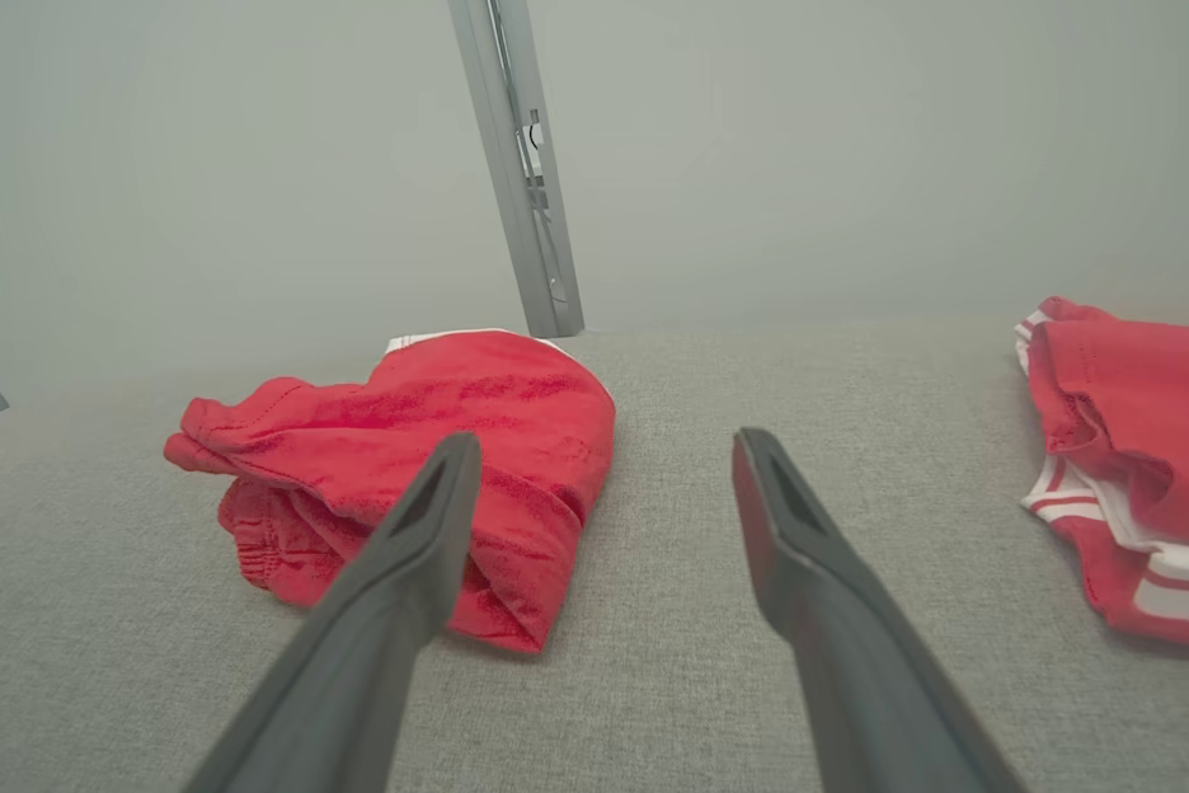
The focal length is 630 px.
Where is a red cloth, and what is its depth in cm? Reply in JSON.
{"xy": [324, 447], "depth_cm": 21.6}
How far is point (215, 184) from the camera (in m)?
0.76
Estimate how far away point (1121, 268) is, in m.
0.63
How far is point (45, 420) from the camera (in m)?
0.51
